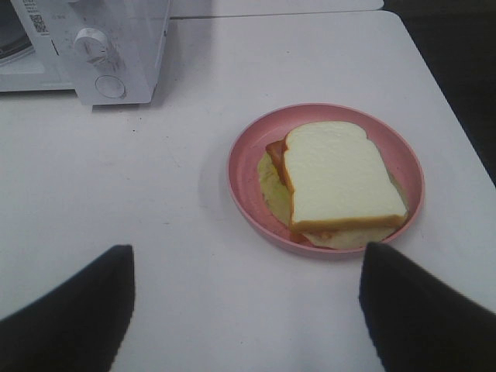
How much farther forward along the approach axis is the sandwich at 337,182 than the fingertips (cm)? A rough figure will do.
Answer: 25 centimetres
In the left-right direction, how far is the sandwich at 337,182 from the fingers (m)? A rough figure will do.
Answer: right: 0.09 metres
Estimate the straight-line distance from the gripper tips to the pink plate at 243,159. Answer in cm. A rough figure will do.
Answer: 34 centimetres
